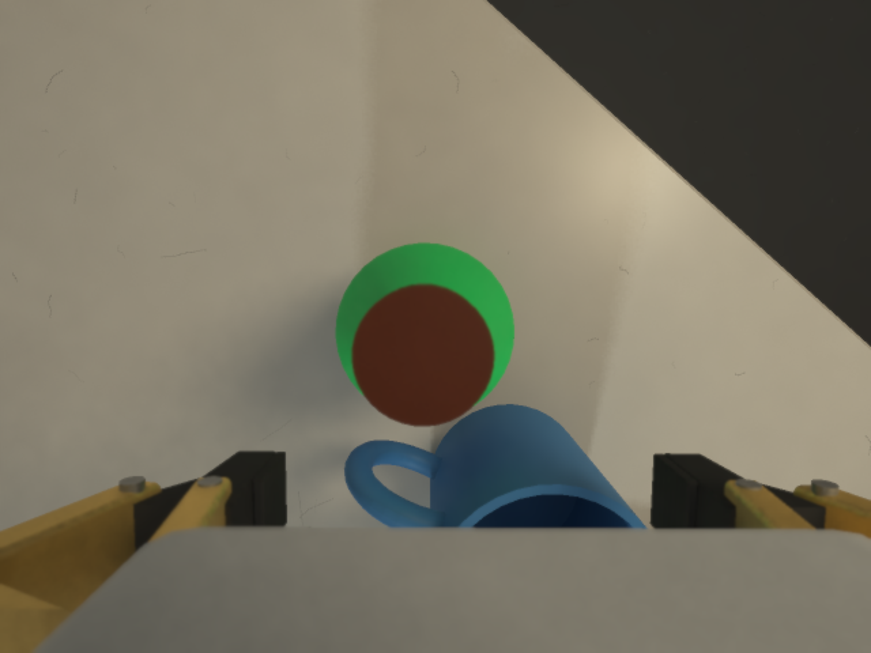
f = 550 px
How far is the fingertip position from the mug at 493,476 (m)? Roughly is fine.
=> 0.04 metres
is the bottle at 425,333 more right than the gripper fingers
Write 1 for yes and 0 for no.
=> 0
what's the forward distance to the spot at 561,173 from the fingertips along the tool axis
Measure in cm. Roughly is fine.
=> 12 centimetres
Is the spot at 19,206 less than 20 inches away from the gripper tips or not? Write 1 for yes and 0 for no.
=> 1
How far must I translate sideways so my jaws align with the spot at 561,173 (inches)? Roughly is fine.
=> 2 inches right
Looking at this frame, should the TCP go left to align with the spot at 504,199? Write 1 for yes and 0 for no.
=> 0
